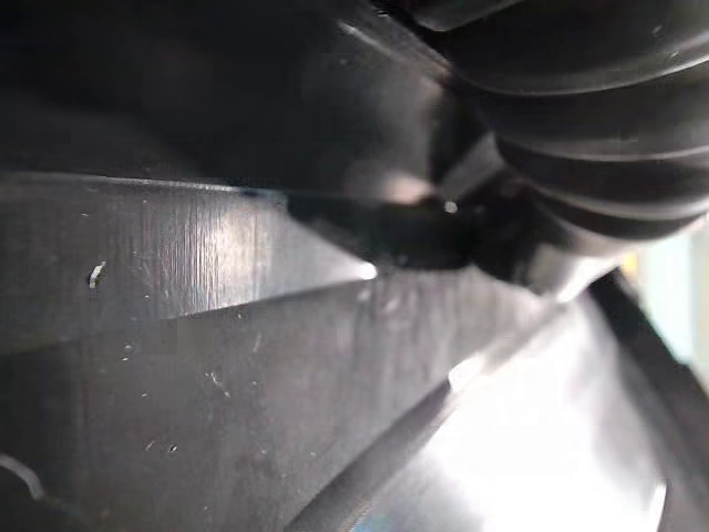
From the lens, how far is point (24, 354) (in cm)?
5.5

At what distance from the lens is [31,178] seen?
0.052 metres

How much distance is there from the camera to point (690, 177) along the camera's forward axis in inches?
2.56

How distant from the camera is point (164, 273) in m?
0.074

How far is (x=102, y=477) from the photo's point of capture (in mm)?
77

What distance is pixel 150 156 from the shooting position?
6.8 centimetres

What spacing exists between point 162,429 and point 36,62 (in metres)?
0.076

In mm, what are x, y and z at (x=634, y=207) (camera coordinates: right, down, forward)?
(66, -17, 83)

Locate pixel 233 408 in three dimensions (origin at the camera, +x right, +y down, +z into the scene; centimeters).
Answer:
(-3.3, 3.3, 8.3)

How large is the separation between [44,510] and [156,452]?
0.022 metres

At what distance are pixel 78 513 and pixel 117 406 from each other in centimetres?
2.7

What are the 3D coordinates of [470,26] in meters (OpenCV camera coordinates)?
(0.020, -0.049, 0.065)

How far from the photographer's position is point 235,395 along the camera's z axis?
8.3 cm

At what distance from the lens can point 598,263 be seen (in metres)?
0.114

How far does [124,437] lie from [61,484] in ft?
0.044

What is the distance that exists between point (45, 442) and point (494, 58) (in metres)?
0.116

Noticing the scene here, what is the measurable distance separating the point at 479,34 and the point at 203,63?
0.053 m

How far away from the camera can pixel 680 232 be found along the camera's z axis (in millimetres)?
80
